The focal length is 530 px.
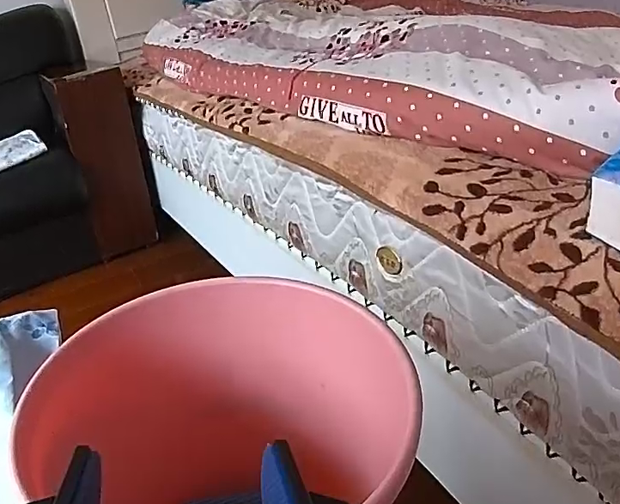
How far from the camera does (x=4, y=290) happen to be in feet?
4.208

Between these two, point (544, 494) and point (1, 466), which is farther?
point (544, 494)

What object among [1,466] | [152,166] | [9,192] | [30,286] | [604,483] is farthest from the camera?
[152,166]

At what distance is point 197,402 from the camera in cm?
38.6

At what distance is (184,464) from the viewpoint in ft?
1.277

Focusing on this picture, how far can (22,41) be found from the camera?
154.5 cm

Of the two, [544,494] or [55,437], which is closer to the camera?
[55,437]

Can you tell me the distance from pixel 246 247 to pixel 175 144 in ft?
1.144

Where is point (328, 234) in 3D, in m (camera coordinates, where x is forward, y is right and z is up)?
(0.760, 0.027, 0.025)

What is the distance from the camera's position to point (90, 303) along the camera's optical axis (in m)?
1.281

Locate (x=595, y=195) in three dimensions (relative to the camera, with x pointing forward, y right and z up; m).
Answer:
(0.414, 0.253, 0.056)

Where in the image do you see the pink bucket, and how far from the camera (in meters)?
(221, 358), 0.380 meters

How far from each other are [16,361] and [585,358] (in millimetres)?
471

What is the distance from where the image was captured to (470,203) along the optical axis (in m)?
0.526

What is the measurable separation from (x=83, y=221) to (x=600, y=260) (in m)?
1.285

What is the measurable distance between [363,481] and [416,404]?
135mm

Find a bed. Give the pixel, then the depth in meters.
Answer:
(565, 272), 0.427 meters

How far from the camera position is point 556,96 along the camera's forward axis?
0.500 m

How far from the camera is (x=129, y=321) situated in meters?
0.341
